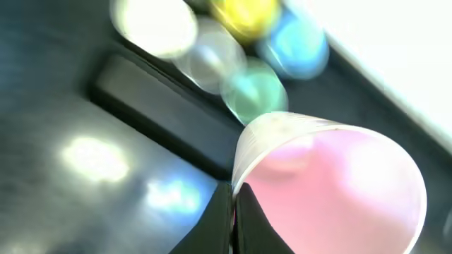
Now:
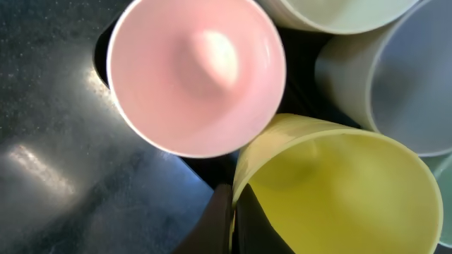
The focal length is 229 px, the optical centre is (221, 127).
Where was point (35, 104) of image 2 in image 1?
[18, 124]
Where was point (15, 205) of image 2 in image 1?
[21, 193]
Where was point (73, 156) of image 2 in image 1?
[48, 150]
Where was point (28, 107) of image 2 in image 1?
[14, 128]
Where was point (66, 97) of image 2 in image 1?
[35, 115]
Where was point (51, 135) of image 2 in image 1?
[32, 141]
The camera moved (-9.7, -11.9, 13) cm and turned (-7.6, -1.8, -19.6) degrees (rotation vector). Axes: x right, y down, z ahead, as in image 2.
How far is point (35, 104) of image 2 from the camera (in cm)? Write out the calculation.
Same point in image 1: (18, 124)
Lens distortion: small
Corrected for the turn = (18, 124) rotated by (7.6, 1.8, 19.6) degrees = (42, 27)
Parallax in y = 27 - 104 = -77 px
Pixels from centre = 27 - 127 = -100 px
Depth = (focal length * move down - pixels from centre * move ahead) / parallax = (229 * (-11.9) - (-100) * 13) / (-77) = (-2725.1 - (-1300)) / (-77) = -1425.1 / (-77) = 18.5 cm
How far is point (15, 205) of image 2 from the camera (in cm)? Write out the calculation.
Same point in image 1: (21, 193)
Lens distortion: small
Corrected for the turn = (21, 193) rotated by (7.6, 1.8, 19.6) degrees = (30, 94)
Parallax in y = 94 - 205 = -111 px
Pixels from centre = 94 - 127 = -33 px
Depth = (focal length * move down - pixels from centre * move ahead) / parallax = (229 * (-11.9) - (-33) * 13) / (-111) = (-2725.1 - (-429)) / (-111) = -2296.1 / (-111) = 20.7 cm
